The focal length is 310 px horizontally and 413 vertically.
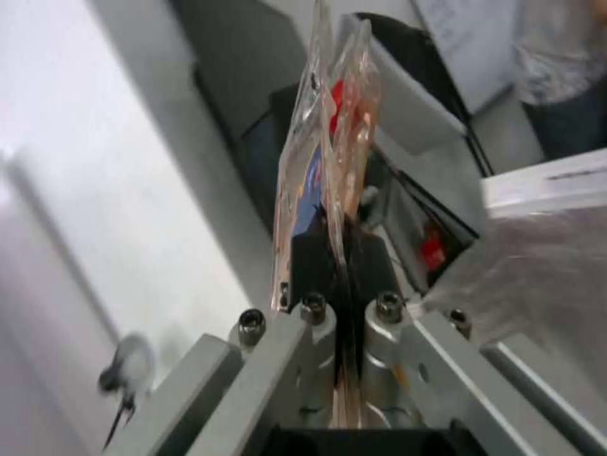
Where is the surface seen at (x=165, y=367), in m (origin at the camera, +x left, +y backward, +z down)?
(0.482, -1.063, 0.356)

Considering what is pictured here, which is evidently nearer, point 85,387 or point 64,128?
point 64,128

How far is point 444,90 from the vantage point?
5.217ft

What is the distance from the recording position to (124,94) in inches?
32.10

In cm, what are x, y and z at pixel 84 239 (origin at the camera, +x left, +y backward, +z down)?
(73.4, -102.0, 2.5)

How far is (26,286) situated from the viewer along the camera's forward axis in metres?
1.100

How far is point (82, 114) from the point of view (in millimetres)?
875

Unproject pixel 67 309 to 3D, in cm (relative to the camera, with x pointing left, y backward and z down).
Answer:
(84.0, -108.2, 21.1)

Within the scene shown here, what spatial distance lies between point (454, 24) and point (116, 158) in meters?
2.361

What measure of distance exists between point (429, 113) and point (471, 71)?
1.183 metres

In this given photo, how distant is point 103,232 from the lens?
38.62 inches

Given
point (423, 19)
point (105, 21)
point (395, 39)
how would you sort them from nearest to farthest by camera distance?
point (105, 21) < point (395, 39) < point (423, 19)

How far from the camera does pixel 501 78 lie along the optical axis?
2.346 metres

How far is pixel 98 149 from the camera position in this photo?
89.3 cm

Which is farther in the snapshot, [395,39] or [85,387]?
[395,39]

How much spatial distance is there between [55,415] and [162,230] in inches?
33.07

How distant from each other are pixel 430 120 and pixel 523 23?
1.560ft

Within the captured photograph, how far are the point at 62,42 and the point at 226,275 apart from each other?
2.125 feet

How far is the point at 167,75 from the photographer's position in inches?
35.84

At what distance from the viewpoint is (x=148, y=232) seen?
921 millimetres

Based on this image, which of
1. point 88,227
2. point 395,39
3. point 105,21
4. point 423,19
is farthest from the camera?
point 423,19

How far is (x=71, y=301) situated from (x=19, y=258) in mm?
223

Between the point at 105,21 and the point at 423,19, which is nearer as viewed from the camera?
the point at 105,21
